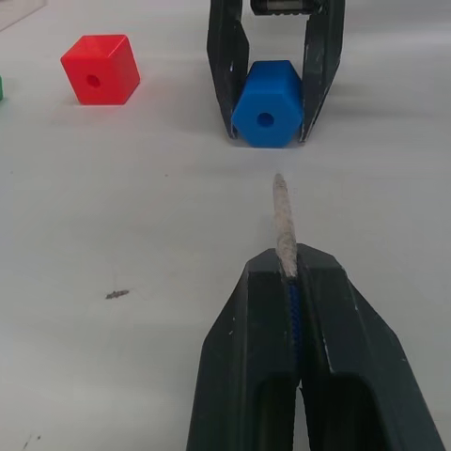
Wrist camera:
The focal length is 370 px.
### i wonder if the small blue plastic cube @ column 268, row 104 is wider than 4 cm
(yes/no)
No

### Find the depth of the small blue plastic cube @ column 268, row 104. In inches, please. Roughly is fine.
6 in, roughly.

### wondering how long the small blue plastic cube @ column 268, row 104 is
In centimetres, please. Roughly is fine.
Around 4 cm long.

